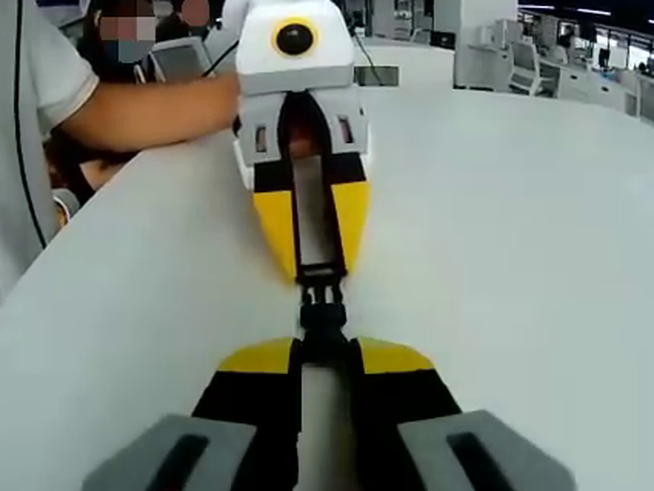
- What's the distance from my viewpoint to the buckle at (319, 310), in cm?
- 14.5 cm
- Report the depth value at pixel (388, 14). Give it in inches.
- 169.9 in
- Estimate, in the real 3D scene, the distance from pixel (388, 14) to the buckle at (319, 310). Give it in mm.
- 5749 mm
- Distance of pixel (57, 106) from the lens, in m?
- 0.256 m
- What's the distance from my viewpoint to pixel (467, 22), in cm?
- 322.6 cm
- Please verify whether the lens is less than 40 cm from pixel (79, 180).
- No
